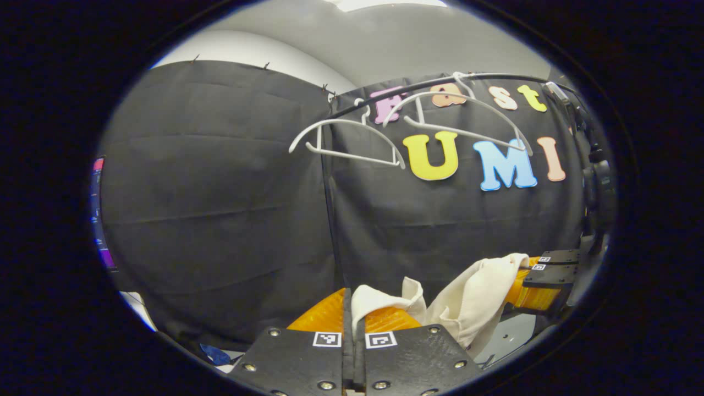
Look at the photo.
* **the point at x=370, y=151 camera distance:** 104.8 cm
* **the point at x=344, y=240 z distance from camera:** 98.0 cm
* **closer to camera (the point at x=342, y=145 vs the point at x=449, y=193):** the point at x=449, y=193
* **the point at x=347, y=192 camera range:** 101.8 cm
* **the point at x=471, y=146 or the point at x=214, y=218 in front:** the point at x=214, y=218
